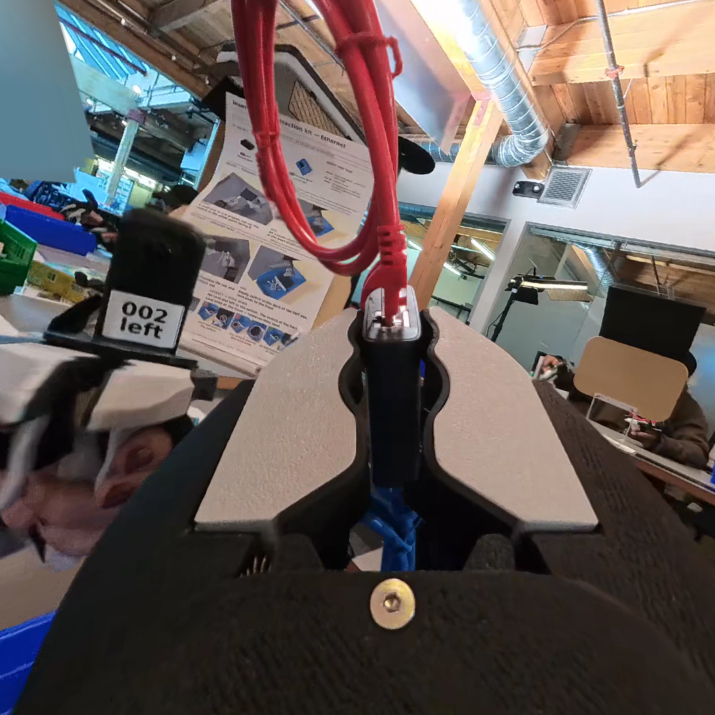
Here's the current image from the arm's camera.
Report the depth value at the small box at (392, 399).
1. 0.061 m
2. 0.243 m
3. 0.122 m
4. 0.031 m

3. 0.122 m

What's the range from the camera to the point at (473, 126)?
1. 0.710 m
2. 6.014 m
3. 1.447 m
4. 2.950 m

4. 2.950 m

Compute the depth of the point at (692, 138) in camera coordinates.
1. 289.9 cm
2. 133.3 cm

1. 289.9 cm

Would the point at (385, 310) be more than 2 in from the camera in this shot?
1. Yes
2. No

1. Yes

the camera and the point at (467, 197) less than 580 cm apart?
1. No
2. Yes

2. Yes

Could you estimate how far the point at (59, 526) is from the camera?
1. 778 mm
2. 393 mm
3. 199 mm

3. 199 mm

